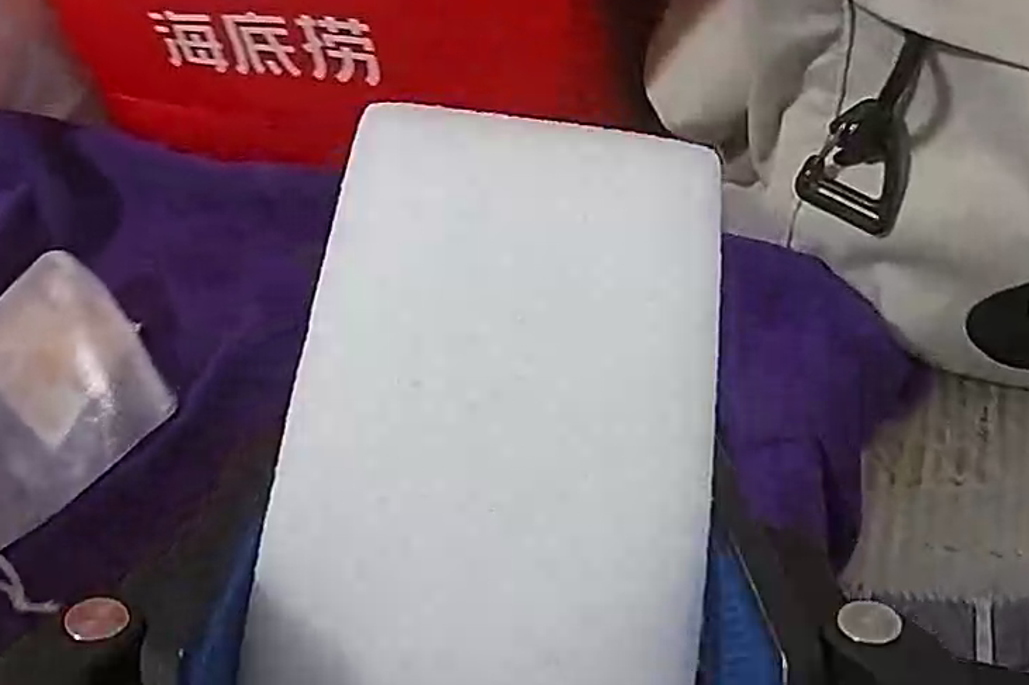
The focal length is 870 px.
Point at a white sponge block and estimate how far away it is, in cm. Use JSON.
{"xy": [486, 529], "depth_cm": 9.5}
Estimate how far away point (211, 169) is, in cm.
33.5
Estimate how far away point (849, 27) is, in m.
0.23
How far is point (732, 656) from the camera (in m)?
0.08
